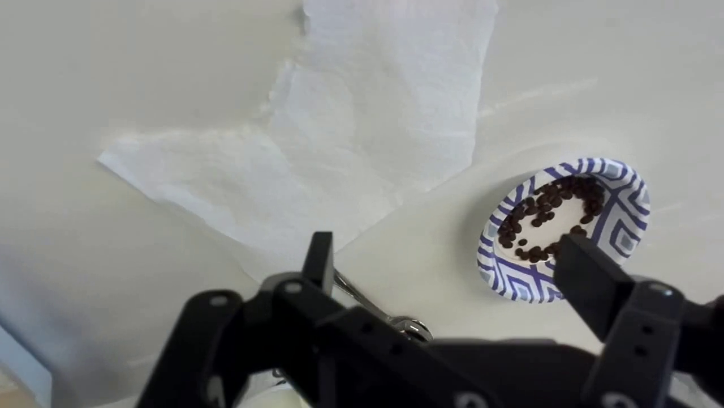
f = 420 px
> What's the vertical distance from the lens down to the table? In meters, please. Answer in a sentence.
It's 0.287 m up.
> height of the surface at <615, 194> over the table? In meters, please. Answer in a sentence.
Its height is 0.019 m.
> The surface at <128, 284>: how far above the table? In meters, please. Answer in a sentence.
Its height is 0.000 m.
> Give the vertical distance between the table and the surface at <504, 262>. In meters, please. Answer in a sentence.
Its height is 0.016 m.
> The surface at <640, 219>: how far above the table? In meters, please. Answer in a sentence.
It's 0.037 m up.
